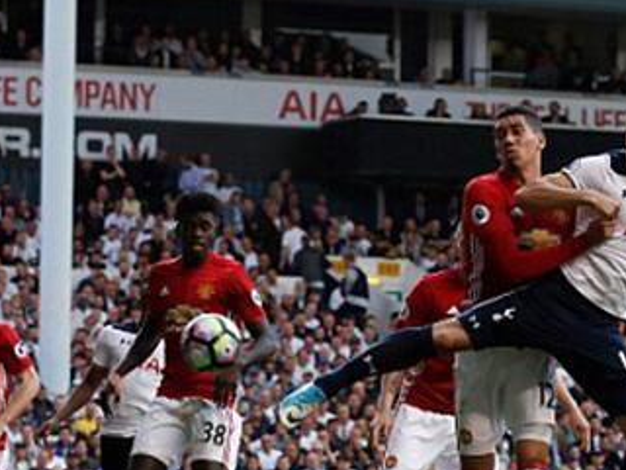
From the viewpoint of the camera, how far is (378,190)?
44335 mm

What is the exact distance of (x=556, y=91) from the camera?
4647 cm

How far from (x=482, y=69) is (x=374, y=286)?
376 inches

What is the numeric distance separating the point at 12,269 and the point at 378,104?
11.5m

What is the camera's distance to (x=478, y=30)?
156 ft

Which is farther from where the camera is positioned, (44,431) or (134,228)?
(134,228)

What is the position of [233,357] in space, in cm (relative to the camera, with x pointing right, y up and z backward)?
(-46, -71, -1266)

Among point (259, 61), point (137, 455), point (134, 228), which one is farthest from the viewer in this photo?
point (259, 61)

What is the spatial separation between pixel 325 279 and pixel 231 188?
2.79m

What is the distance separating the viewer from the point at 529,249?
12.0 m

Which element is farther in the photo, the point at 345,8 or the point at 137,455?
the point at 345,8

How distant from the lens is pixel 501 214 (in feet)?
40.1

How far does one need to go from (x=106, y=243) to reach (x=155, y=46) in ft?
27.0

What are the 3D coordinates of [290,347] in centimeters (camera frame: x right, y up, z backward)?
(-34, -172, -3331)

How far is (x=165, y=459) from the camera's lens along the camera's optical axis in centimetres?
1384

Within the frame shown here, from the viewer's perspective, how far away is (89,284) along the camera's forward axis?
33942mm

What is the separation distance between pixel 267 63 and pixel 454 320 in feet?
109

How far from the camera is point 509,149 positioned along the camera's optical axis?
12547mm

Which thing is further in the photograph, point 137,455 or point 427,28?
point 427,28

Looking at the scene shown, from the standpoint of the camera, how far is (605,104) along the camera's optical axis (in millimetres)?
45634

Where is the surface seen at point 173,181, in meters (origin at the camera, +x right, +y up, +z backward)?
(-2.55, 0.98, -39.84)

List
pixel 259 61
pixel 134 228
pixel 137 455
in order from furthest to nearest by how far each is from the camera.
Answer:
1. pixel 259 61
2. pixel 134 228
3. pixel 137 455

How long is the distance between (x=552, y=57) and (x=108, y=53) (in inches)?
400
